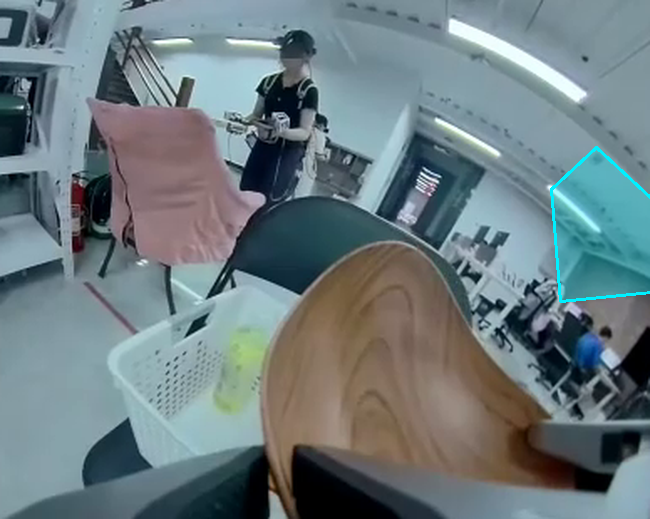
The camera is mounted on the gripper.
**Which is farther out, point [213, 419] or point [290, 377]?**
point [213, 419]

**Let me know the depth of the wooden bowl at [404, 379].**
0.175 m

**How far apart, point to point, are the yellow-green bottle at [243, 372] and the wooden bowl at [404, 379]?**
0.243 m

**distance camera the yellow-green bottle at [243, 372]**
0.323 m

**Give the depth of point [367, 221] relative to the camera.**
0.443 m

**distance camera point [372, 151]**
3.900 m

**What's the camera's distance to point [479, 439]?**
0.151 m

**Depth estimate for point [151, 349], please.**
0.213 m

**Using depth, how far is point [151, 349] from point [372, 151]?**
4.178 m

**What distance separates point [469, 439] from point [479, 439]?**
0.009 m

